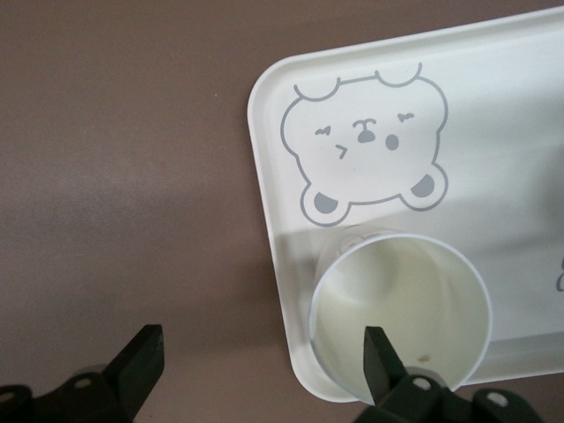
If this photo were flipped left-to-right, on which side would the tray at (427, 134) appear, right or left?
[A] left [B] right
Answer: A
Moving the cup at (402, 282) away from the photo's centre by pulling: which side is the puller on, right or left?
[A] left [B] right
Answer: B
